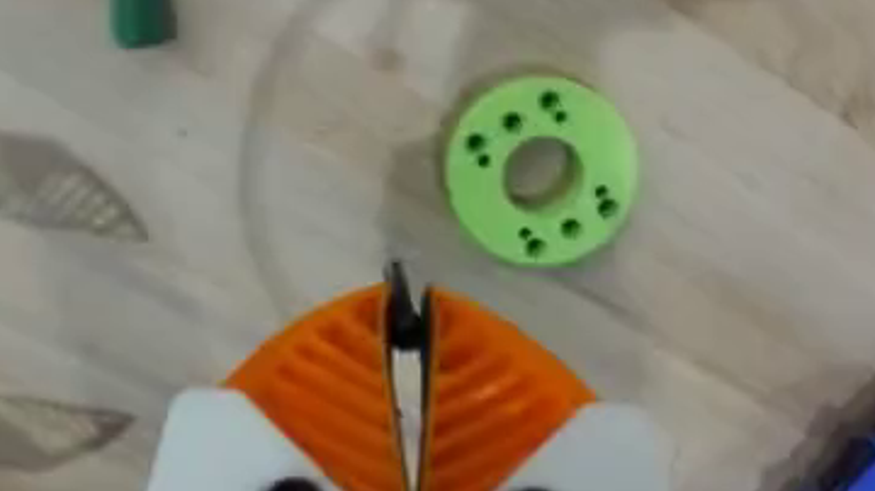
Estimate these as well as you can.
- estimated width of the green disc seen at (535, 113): 8.9 centimetres
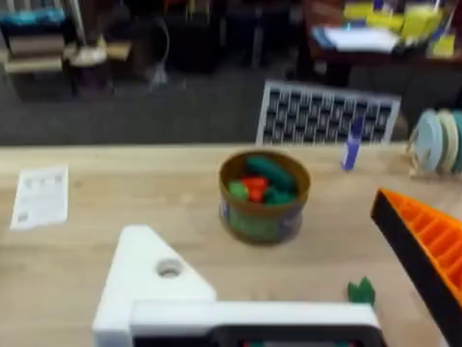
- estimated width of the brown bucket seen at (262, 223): 12.1 centimetres
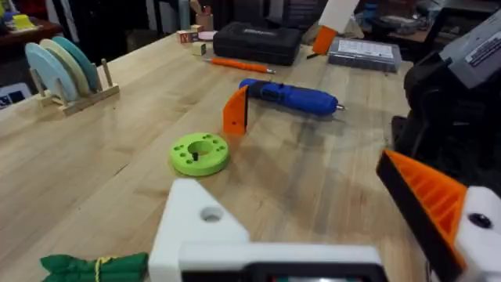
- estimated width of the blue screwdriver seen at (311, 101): 4.2 centimetres
